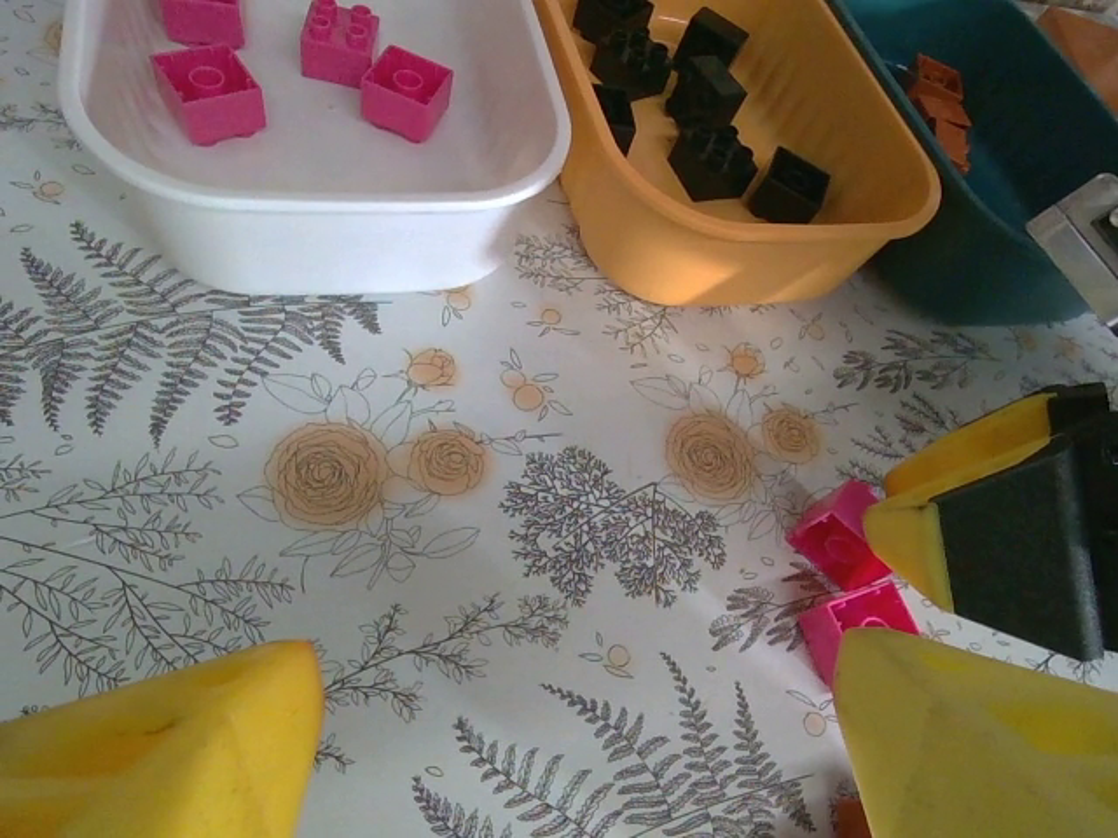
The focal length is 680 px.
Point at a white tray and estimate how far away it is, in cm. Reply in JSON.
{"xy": [320, 205], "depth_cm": 20.7}
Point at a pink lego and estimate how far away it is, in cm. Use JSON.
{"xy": [207, 88], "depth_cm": 27.1}
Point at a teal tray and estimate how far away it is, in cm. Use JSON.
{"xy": [972, 269], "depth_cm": 31.0}
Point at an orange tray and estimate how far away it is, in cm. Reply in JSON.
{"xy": [676, 252], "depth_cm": 26.6}
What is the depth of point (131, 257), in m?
0.254
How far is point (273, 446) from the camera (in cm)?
23.3
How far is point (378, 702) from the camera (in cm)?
20.3
